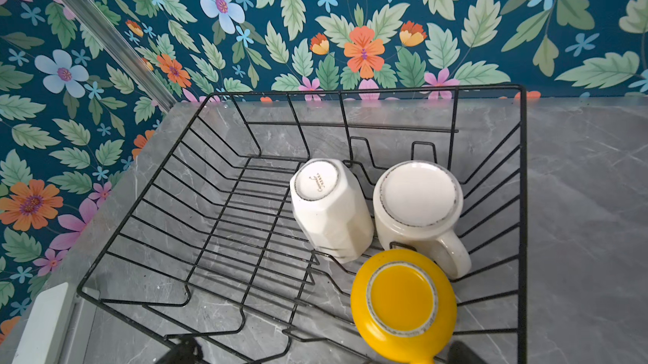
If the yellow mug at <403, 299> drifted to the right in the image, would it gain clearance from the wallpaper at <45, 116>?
Yes
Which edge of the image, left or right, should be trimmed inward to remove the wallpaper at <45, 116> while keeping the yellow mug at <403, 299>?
Left
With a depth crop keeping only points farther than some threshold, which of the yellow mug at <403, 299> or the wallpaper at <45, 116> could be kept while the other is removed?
The wallpaper
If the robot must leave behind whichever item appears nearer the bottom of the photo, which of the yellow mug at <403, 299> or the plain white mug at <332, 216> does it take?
The plain white mug
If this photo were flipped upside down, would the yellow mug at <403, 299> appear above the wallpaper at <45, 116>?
Yes
